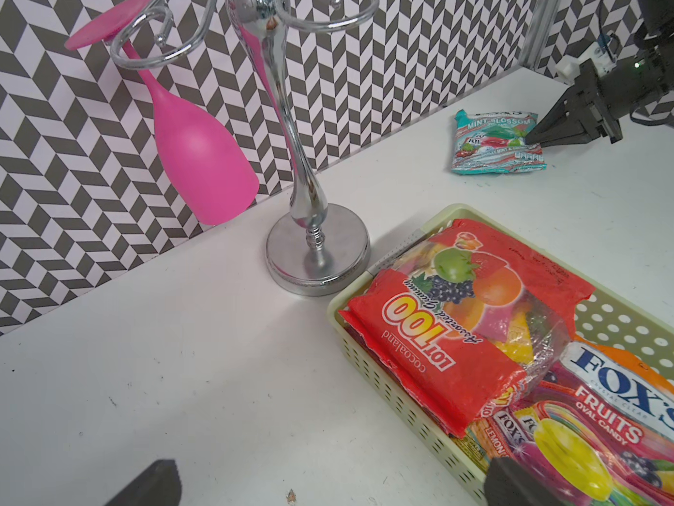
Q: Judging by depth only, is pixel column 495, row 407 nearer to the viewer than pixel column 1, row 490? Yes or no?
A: yes
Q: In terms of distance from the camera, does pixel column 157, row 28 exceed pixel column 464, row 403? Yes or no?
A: yes
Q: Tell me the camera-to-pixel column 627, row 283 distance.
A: 41 centimetres
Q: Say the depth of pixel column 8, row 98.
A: 31 centimetres
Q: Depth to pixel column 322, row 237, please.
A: 44 centimetres
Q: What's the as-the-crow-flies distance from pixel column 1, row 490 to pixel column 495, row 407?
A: 49 centimetres
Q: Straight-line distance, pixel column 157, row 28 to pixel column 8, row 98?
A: 16 centimetres
